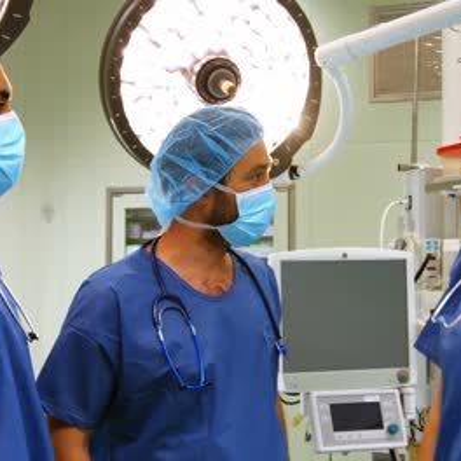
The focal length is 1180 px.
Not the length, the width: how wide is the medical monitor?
33 centimetres
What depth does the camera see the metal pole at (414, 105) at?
325 centimetres
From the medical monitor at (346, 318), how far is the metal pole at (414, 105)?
70 centimetres
